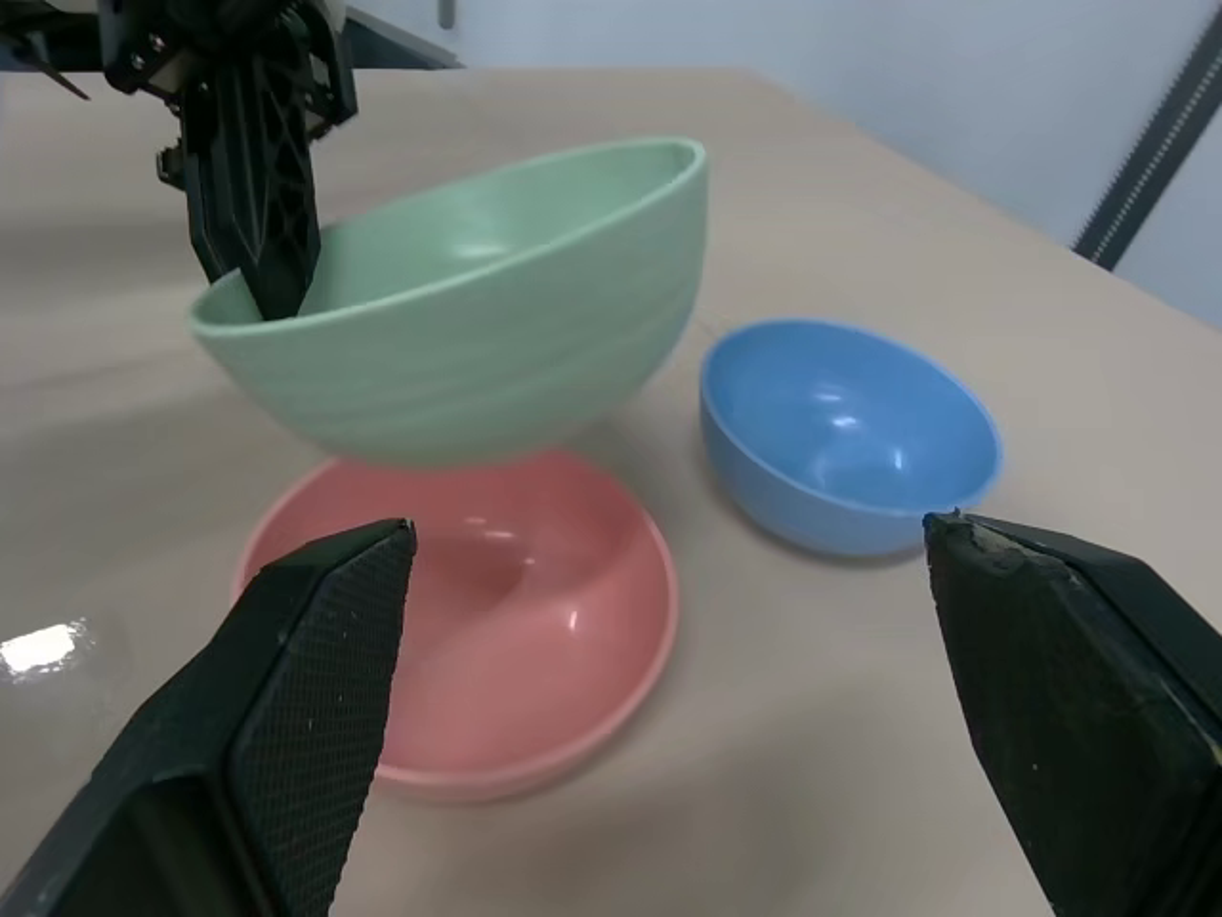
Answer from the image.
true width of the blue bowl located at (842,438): 121 millimeters
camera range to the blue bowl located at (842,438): 370 millimeters
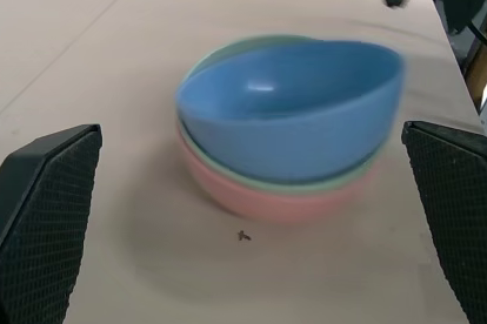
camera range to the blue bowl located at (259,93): 332 millimeters
